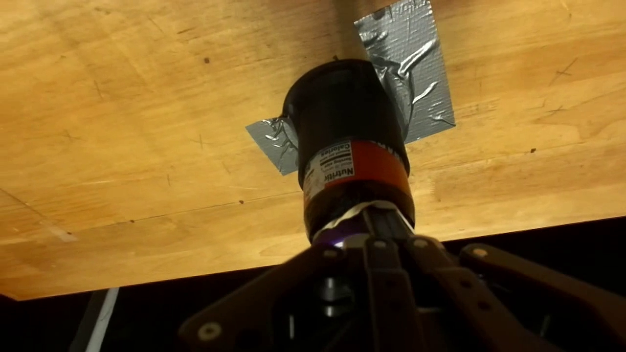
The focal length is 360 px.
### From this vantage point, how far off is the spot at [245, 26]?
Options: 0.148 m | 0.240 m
0.240 m

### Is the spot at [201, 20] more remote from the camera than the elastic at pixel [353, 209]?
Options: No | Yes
Yes

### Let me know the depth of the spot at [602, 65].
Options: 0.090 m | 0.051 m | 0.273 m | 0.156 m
0.273 m

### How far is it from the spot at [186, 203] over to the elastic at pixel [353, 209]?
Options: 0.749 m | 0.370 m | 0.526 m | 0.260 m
0.260 m

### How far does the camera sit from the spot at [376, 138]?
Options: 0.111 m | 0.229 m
0.229 m

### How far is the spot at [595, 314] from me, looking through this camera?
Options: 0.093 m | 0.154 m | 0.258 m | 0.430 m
0.093 m

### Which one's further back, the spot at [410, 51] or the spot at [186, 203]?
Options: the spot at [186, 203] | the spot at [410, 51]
the spot at [186, 203]

